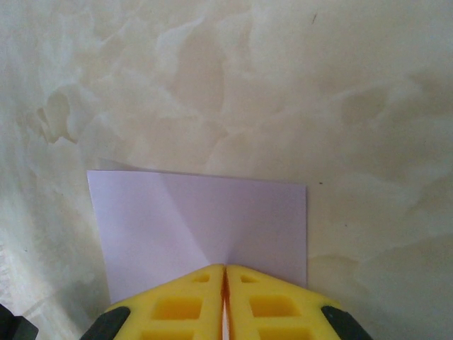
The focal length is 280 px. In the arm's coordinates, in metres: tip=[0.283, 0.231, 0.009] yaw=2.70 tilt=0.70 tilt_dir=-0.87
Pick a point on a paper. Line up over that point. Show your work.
Paper: at (167, 224)
Spot straight below the gripper: (229, 277)
Offset right in the picture ≈ -0.030 m
Offset up in the picture ≈ 0.012 m
Picture right, in the arm's axes = (cos(yaw), sin(yaw)) = (cos(2.70), sin(2.70)) = (-0.904, 0.427)
Picture up, in the arm's axes = (-sin(yaw), cos(yaw)) = (-0.427, -0.904)
Move = offset right × picture right + offset up × picture up = -0.030 × (-0.904, 0.427) + 0.012 × (-0.427, -0.904) = (0.022, -0.024) m
Goal = tip + move = (0.283, 0.231) + (0.022, -0.024) = (0.305, 0.207) m
Distance to move = √(0.022² + (-0.024)²) = 0.033 m
Lined up before moving (within 0.02 m)? 0.033 ≥ 0.02, so no
